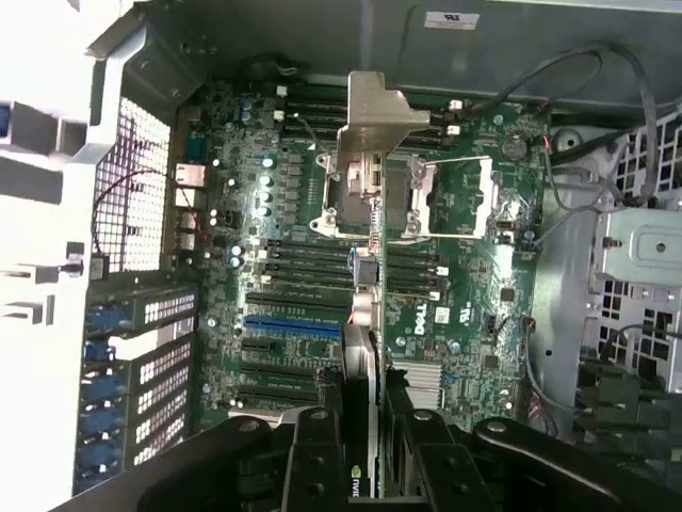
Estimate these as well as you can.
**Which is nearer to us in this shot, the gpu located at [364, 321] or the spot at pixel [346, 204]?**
The gpu located at [364, 321]

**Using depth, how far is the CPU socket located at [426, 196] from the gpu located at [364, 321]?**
Approximately 21.5 cm

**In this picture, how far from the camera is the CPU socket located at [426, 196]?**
Approximately 34.6 cm

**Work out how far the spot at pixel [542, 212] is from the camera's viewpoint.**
Approximately 35.6 cm

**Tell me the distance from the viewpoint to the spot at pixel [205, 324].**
Approximately 37.0 cm

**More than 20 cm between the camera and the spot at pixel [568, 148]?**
Yes

